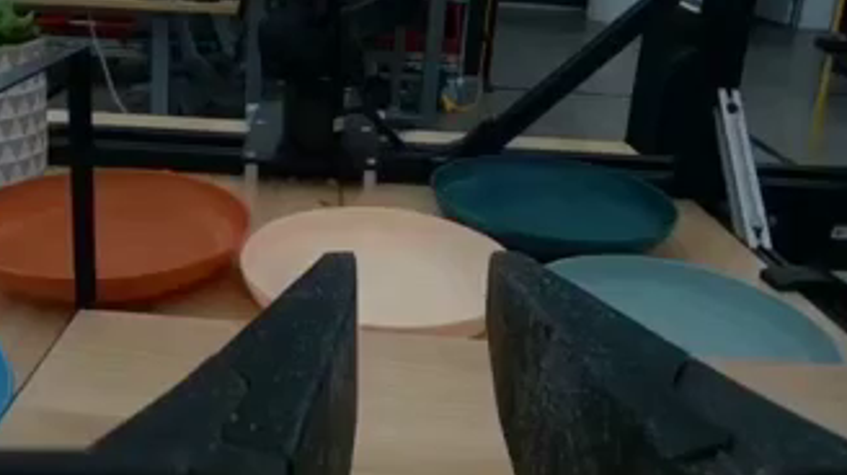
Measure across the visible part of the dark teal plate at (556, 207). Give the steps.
Actual size ≈ 19.6 cm
Edges: (438, 200), (675, 218)
Size in pixels = sqrt((675 - 438)^2 + (218 - 200)^2) = 238 px
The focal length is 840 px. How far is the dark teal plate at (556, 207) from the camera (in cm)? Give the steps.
Depth = focal length * actual size / size in pixels = 840 * 19.6 / 238 = 69.2 cm
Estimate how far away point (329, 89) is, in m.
0.759
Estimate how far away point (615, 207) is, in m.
0.728
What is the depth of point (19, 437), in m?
0.316
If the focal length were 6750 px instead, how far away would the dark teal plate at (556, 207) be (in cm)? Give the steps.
Depth = focal length * actual size / size in pixels = 6750 * 19.6 / 238 = 555.9 cm
